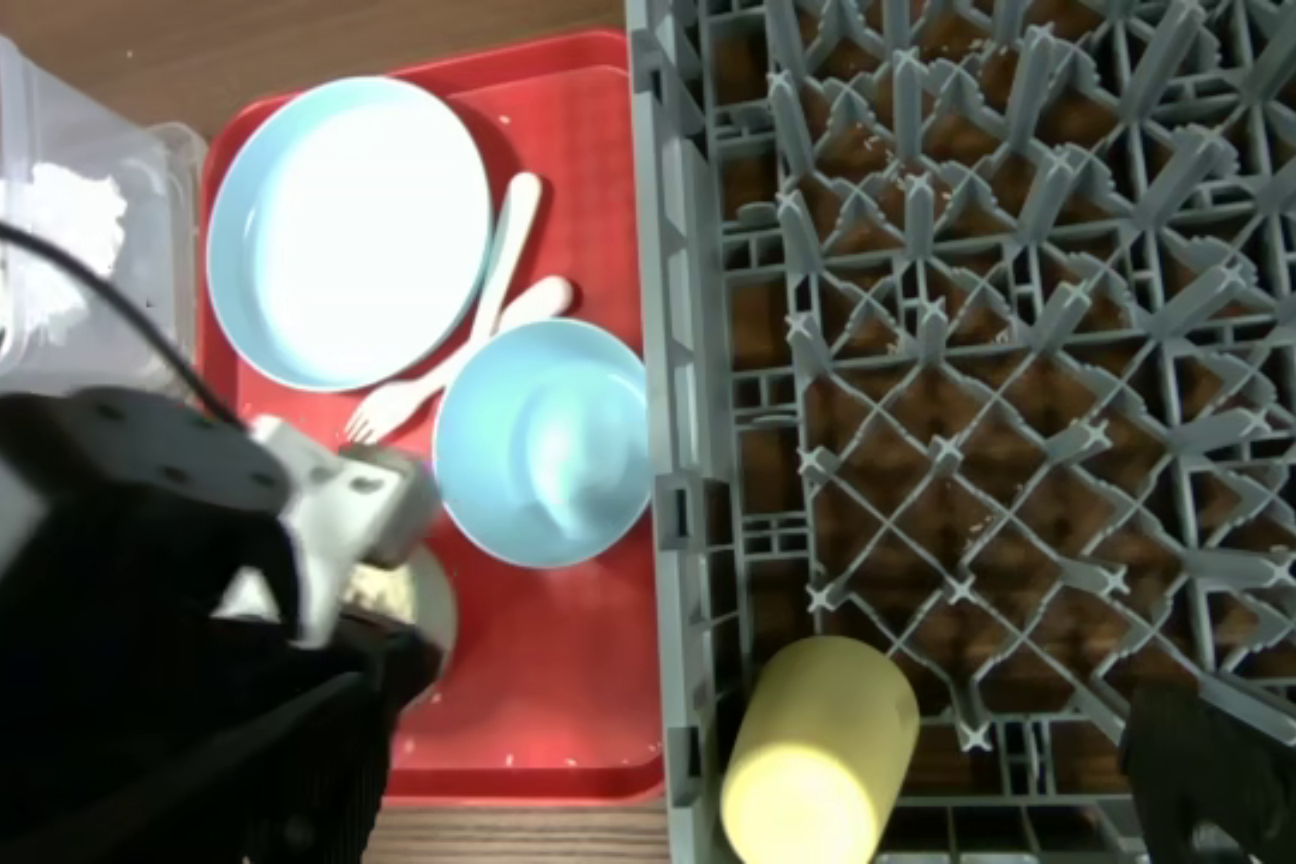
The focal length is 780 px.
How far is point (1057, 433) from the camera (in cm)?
33.4
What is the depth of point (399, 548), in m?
0.302
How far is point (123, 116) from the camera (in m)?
0.513
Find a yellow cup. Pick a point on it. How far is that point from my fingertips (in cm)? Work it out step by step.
Where the fingertips would meet: at (751, 716), depth ≈ 9.5 cm
Yellow cup: at (817, 750), depth ≈ 27.4 cm
Forward = object depth - fingertip depth = 27.4 - 9.5 = 17.9 cm
Right of the fingertips ≈ 2.3 cm
Down from the fingertips ≈ 7.8 cm
Straight-line distance = √(forward² + right² + down²) = √(17.9² + 2.3² + 7.8²) = 19.7 cm
